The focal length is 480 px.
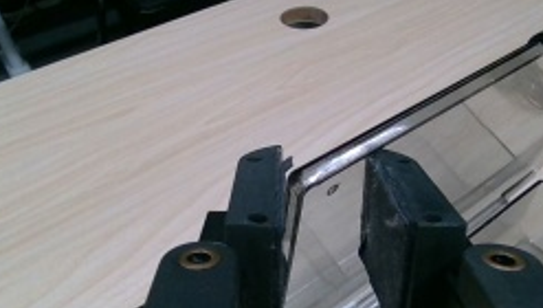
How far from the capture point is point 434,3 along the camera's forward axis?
0.512m

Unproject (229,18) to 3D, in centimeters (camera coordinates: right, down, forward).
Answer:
(-4.2, -13.8, 50.5)

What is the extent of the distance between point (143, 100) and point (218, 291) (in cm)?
35.8

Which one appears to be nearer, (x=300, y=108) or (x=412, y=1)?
(x=300, y=108)

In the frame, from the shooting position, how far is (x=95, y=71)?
17.32 inches

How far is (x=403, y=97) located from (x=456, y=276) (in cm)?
33.2

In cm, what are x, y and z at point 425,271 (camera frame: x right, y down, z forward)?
(2.5, 1.9, 7.6)

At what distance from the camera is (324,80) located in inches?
16.35

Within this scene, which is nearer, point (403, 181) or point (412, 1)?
point (403, 181)

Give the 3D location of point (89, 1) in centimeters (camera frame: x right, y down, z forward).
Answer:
(-71.0, -59.4, 194.2)

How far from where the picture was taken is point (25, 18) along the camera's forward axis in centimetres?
184.4

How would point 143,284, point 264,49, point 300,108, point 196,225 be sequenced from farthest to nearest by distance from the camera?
1. point 264,49
2. point 300,108
3. point 196,225
4. point 143,284

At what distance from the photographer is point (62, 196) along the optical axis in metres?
0.326

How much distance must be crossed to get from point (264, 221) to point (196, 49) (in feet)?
1.317

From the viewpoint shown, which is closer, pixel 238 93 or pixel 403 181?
pixel 403 181

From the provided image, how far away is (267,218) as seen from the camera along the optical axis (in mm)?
80

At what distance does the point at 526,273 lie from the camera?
0.219ft

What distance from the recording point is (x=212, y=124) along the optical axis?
0.376 metres

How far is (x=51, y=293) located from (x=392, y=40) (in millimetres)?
359

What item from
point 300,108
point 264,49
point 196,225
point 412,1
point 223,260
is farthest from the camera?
point 412,1

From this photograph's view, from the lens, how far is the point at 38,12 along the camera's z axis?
1.871 metres

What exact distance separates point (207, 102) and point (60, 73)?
14.5 cm

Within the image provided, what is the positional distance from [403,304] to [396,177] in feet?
0.081
